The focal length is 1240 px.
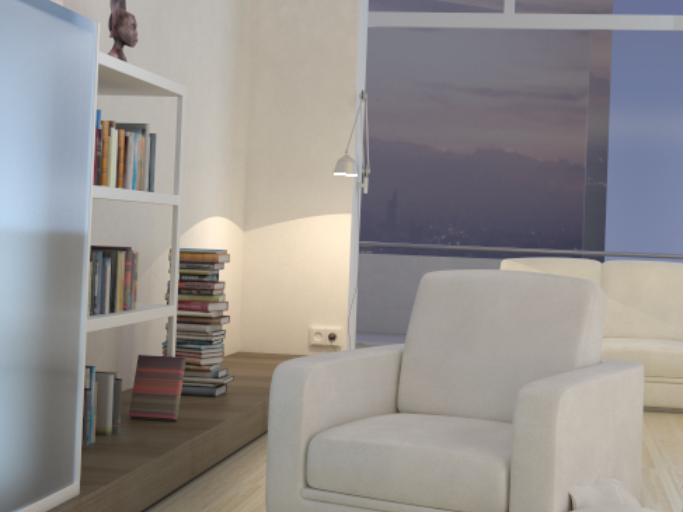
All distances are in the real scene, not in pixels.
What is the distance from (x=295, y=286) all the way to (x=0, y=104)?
5065mm

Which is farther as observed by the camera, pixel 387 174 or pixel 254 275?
pixel 387 174

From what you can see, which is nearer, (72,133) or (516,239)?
(72,133)

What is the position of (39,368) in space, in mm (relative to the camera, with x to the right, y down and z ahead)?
(-813, 301, 3397)

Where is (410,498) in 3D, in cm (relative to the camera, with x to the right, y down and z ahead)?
(19, 68, 350)

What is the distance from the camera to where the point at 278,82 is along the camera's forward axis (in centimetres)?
809

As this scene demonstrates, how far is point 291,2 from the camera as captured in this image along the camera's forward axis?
8.07 meters

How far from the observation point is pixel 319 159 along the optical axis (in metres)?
8.05

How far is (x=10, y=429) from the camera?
3236 millimetres

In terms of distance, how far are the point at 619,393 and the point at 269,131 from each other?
472 cm

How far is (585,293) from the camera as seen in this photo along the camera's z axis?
3.96 m

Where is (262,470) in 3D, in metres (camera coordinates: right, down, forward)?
(-0.31, 0.86, 5.03)

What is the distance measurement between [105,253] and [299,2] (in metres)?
3.84

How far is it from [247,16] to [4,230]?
5.08 m

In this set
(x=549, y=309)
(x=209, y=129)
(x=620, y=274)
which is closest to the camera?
(x=549, y=309)

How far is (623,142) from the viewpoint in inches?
403

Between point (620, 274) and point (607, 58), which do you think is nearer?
point (620, 274)

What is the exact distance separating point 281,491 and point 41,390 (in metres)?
0.78

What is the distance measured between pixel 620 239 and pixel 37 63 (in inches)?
302

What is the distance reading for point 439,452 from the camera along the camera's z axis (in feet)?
11.4

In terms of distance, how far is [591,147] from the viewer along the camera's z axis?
10292 millimetres

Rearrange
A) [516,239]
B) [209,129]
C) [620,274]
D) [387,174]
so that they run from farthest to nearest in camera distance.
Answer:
[516,239], [387,174], [620,274], [209,129]

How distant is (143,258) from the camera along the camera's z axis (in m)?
6.24
